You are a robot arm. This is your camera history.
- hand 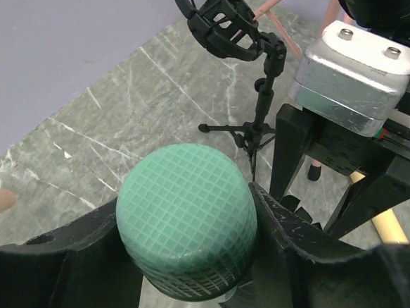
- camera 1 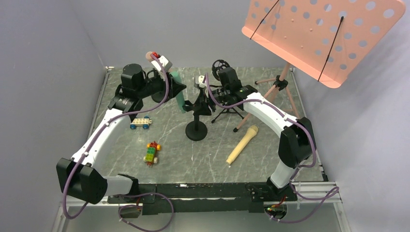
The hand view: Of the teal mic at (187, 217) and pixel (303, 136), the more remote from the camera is pixel (303, 136).
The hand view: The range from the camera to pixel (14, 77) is 47.8 centimeters.
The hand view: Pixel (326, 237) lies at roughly 8.1 centimeters from the camera.
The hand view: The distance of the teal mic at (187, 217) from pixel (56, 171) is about 48.2 centimeters.
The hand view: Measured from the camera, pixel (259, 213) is 10.9 centimeters away.
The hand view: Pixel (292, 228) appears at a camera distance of 8.9 centimeters.
